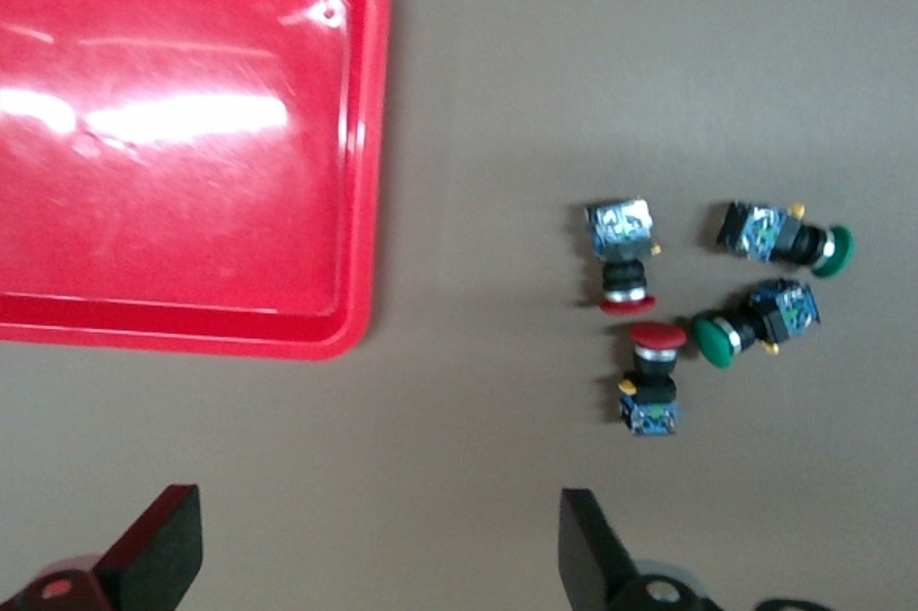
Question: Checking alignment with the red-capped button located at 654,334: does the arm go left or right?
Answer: right

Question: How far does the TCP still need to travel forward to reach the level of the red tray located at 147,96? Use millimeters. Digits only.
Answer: 251

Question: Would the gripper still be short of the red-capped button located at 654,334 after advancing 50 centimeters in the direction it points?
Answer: no

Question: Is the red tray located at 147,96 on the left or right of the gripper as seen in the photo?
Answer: left

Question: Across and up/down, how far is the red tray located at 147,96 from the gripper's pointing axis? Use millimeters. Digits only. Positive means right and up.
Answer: (-169, 170)

